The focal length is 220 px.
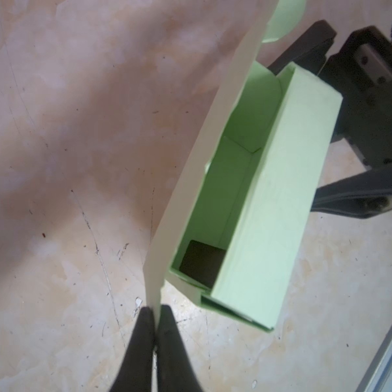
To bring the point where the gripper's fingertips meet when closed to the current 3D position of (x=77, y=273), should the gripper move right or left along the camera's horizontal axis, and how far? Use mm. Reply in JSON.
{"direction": "left", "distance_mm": 82}

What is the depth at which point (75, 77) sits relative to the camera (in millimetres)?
187

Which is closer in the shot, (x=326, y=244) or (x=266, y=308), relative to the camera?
(x=266, y=308)

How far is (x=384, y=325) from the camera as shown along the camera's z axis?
1.053ft

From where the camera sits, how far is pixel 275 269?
0.123 m

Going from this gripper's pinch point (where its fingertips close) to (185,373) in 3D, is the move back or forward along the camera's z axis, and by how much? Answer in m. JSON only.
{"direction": "back", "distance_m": 0.031}

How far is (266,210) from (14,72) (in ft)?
0.737

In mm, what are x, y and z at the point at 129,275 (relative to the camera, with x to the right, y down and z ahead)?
(-60, 66, 192)

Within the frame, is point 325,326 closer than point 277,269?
No

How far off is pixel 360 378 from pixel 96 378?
0.977ft

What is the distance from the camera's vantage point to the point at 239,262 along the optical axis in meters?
0.115

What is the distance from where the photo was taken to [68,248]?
0.172 m

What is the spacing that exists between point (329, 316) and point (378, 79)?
0.230 m

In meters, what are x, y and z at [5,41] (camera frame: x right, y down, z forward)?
(-0.166, -0.126, 0.164)

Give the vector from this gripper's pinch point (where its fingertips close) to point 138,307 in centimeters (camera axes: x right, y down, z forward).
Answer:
(-3.4, 4.4, 10.1)

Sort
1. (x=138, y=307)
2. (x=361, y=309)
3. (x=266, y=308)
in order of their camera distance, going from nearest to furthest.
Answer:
(x=266, y=308), (x=138, y=307), (x=361, y=309)

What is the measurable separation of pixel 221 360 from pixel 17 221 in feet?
0.723

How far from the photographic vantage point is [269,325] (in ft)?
0.391

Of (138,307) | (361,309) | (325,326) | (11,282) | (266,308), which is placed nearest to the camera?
(266,308)

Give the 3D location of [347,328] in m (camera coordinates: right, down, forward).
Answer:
(0.170, 0.143, 0.295)

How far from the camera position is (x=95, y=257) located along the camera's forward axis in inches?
7.11

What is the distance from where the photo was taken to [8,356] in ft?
0.480

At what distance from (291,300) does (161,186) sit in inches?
7.27

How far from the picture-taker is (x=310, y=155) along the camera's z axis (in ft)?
0.480

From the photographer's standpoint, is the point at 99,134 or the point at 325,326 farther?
the point at 325,326

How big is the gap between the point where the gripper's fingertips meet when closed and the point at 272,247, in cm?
6.9

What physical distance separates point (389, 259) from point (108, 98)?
0.391 m
